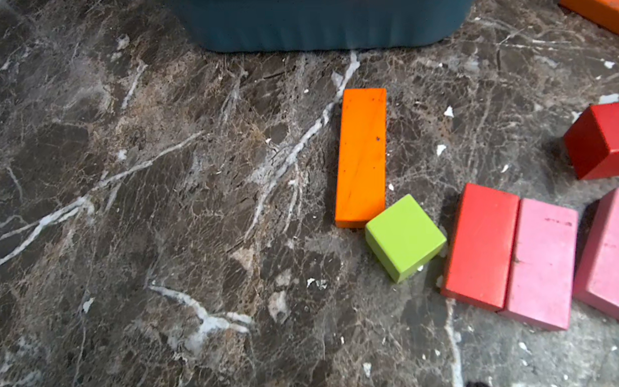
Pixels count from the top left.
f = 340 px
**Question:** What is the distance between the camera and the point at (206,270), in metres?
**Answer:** 0.212 m

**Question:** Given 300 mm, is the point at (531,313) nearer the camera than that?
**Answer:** yes

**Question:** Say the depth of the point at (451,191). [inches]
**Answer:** 8.1 in

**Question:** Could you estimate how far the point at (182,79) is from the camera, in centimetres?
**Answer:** 27.9 cm

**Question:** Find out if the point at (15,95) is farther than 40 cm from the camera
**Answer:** no

